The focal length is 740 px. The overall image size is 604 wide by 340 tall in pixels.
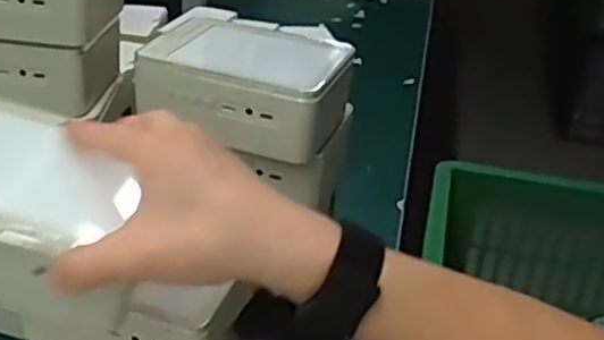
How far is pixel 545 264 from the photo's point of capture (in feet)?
2.921

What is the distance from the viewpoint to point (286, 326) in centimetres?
35.2

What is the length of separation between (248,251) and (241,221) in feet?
0.044

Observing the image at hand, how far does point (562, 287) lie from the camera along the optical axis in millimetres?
892

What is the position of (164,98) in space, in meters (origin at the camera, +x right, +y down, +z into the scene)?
(-0.099, -0.051, 0.517)

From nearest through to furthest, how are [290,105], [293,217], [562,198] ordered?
[293,217] → [290,105] → [562,198]

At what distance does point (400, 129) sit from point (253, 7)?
0.561 m

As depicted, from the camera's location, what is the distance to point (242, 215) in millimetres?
334

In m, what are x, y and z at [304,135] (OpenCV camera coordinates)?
(0.001, -0.023, 0.498)

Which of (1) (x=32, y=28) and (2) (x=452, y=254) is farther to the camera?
(2) (x=452, y=254)

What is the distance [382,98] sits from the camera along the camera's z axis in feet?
4.126

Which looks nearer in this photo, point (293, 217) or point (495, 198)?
point (293, 217)

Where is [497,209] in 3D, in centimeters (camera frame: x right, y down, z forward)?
(22.4, 4.5, 88.4)

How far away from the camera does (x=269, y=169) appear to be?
53.7cm

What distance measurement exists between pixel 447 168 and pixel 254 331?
0.511 meters

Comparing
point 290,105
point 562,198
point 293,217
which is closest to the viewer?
point 293,217

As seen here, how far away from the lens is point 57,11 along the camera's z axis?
1.639ft

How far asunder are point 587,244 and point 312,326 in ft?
1.985

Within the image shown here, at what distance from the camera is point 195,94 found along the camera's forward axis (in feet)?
1.670

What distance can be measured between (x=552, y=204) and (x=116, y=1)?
1.760 ft

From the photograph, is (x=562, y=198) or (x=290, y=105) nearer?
(x=290, y=105)

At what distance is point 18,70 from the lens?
52.1 cm

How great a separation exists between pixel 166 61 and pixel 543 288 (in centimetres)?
57.9
